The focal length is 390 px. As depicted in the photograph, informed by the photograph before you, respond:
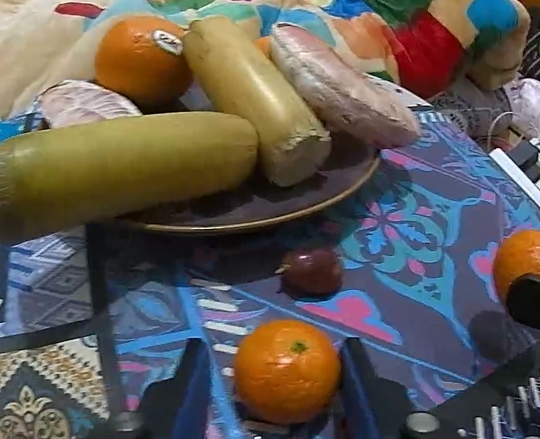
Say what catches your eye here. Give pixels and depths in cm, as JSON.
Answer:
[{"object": "colourful blanket", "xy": [24, 23], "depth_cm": 39.3}, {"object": "brown plate", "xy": [337, 199], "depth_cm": 15.7}, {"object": "bigger orange", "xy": [533, 264], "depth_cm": 11.4}, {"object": "small orange", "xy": [287, 380], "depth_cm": 9.8}, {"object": "dark plum-like fruit", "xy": [312, 271], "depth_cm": 14.4}]

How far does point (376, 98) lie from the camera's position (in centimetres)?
17.9

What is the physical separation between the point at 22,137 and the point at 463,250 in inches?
7.88

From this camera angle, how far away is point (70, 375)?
11.2 centimetres

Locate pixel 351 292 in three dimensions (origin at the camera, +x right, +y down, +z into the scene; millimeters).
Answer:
(33, 29, 152)

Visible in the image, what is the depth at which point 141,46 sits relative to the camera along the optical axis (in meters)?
0.194

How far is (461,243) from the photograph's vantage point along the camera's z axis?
18.6 centimetres

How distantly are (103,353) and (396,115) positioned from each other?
0.166 metres

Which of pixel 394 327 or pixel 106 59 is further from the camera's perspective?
pixel 106 59

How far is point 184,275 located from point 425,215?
13.0 cm

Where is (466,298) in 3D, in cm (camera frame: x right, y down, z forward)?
(9.1, 3.5, 15.8)

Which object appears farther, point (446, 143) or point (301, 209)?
point (446, 143)

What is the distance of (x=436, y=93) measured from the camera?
1.831 feet

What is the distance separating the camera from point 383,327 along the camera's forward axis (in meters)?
0.141

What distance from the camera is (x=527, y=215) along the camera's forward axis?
0.211m

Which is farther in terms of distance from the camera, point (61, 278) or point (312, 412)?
point (61, 278)

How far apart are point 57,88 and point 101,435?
0.199m

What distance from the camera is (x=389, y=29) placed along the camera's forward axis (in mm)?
560
